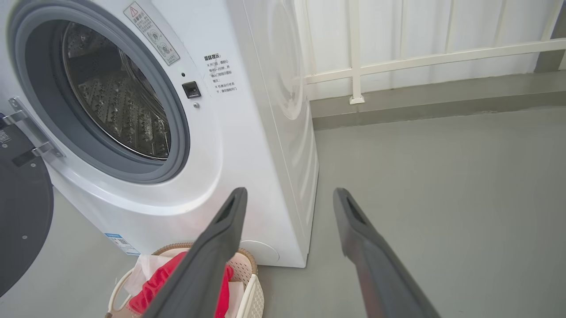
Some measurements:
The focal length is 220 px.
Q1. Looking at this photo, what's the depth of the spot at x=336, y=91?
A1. Roughly 126.6 centimetres

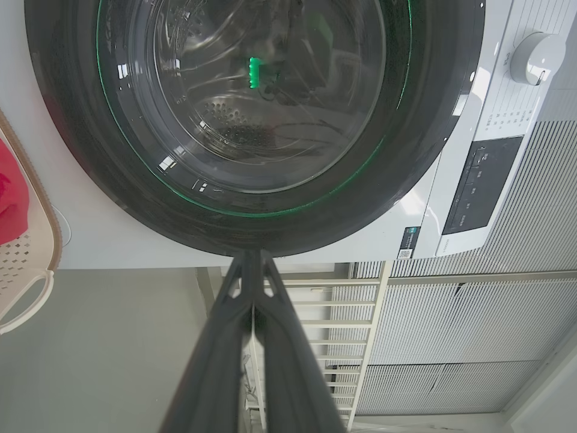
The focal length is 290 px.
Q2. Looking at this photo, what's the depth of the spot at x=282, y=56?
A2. Roughly 36.7 centimetres

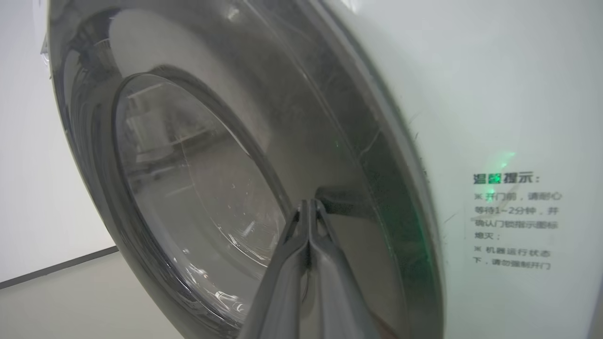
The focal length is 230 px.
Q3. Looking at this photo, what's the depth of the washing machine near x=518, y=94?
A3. Roughly 7.1 centimetres

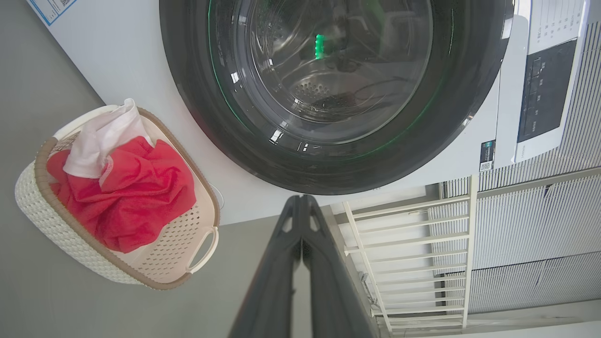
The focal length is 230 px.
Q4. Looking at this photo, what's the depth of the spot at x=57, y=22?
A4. Roughly 36.9 centimetres

